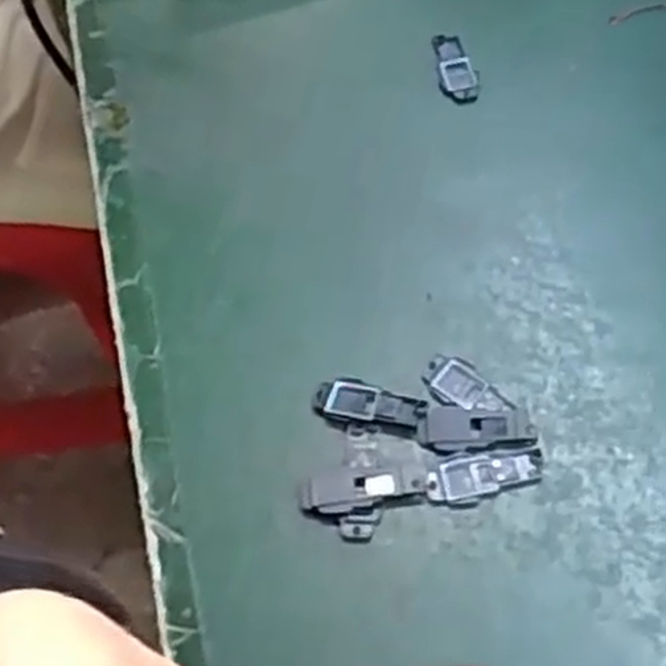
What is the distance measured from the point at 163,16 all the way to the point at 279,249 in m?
0.15

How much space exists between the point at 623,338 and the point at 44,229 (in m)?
0.54

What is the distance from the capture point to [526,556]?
326mm

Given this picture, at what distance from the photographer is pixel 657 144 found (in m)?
0.40

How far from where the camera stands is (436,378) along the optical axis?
356 millimetres

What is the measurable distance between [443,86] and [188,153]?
0.12m

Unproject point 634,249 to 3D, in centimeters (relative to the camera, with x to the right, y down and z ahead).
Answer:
(11.7, -3.2, 37.6)

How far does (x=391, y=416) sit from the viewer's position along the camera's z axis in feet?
1.15

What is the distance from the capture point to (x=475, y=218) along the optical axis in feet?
1.29

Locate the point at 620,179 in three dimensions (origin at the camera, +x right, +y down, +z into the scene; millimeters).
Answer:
(117, -63, 394)

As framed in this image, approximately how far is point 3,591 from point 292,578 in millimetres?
105

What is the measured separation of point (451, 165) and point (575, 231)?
2.46 inches

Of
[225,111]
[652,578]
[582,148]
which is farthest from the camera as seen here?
[225,111]

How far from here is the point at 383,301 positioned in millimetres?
378

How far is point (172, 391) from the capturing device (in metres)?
0.37

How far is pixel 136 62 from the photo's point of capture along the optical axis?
0.46 metres

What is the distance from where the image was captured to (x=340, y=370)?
36.3 cm

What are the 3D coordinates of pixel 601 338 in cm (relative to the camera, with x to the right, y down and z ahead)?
(9.9, 0.2, 36.0)

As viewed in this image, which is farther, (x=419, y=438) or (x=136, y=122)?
(x=136, y=122)

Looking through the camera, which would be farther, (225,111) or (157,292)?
(225,111)

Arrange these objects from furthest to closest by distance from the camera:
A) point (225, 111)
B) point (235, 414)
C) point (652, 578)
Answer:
point (225, 111) > point (235, 414) > point (652, 578)

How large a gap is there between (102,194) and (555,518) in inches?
8.84

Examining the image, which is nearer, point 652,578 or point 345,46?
point 652,578
